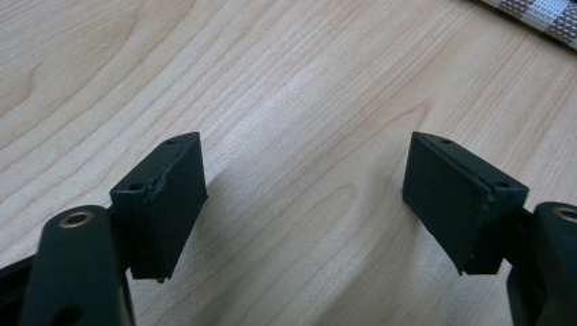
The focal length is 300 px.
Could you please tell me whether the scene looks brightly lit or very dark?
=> Fairly brightly lit
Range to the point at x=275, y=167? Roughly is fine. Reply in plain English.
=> The camera is 116 mm from the point at x=275, y=167.
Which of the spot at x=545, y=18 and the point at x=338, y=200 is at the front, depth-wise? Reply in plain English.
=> The point at x=338, y=200 is closest.
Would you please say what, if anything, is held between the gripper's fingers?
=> Nothing
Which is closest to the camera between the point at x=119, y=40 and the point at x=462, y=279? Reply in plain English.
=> Should be the point at x=462, y=279.
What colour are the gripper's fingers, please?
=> Black
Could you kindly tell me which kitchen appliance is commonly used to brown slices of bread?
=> A toaster
